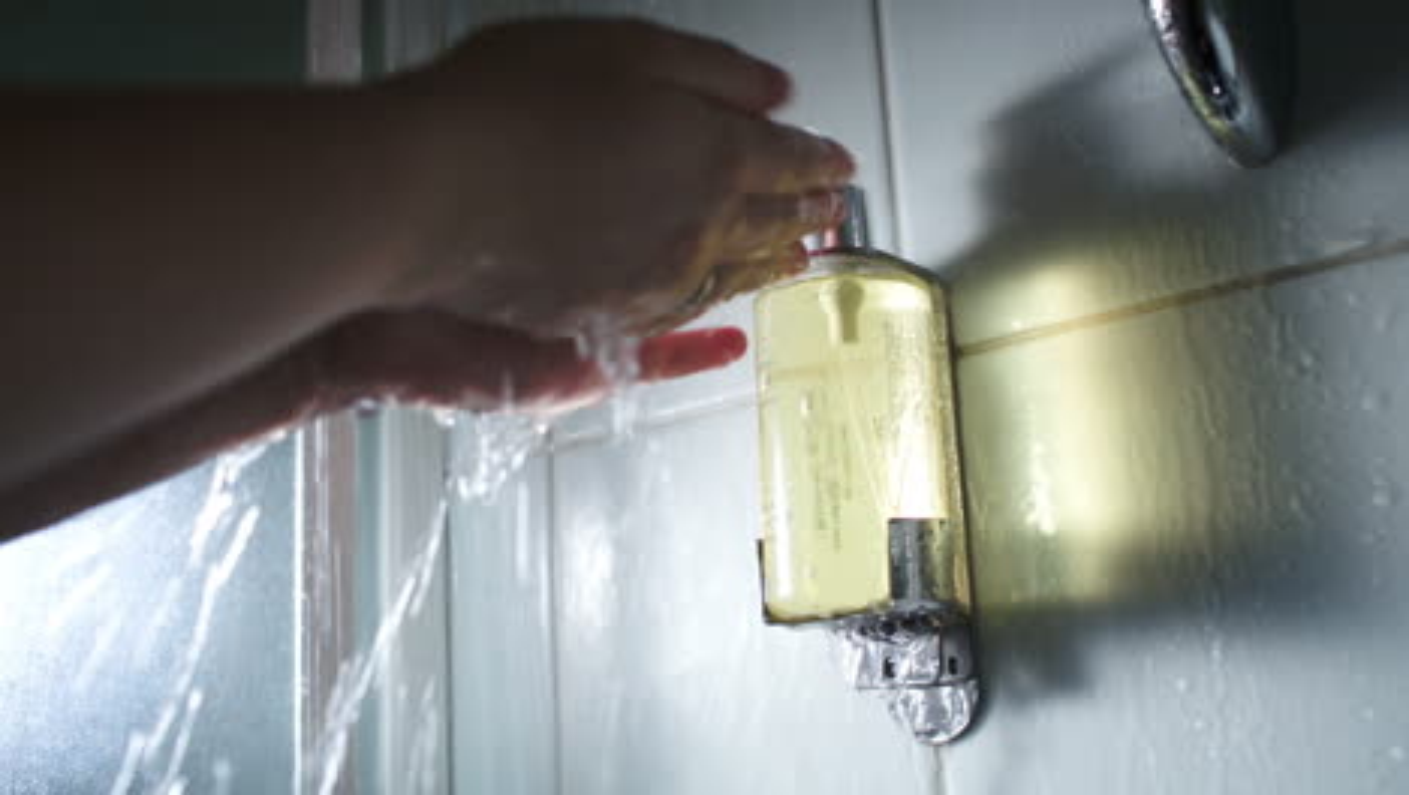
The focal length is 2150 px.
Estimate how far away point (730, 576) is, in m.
0.941
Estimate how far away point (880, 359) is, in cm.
82.6
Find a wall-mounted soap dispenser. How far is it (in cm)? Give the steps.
Pixel: (865, 477)
Endpoints: (847, 194), (919, 736)
Apparent size = √((919 - 847)² + (736 - 194)²) = 547 px
True size ≈ 21.0 cm
Depth = focal length · true size / apparent size = 2150 · 21.0 / 547 = 82.5 cm
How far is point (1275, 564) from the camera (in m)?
0.753
